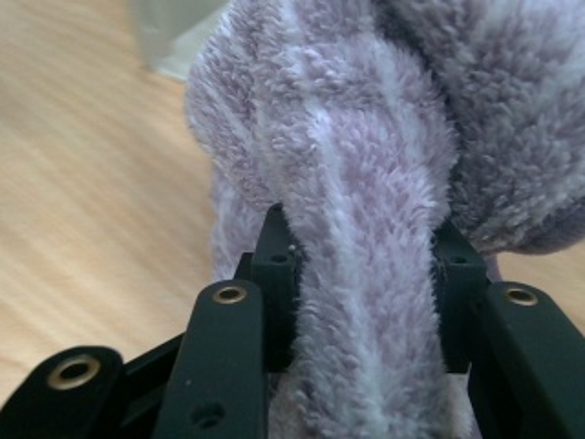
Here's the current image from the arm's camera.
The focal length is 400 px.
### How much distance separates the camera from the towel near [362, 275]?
Looks like 7.1cm.

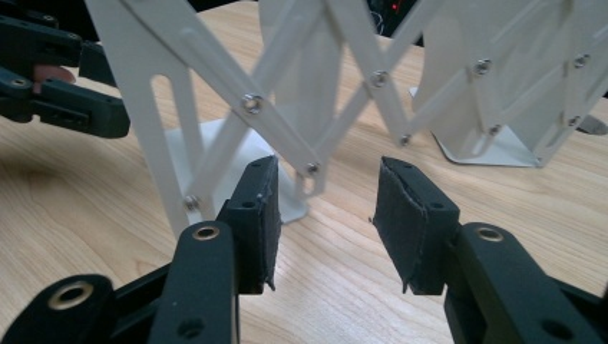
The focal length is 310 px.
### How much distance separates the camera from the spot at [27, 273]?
Looks like 17.5cm.

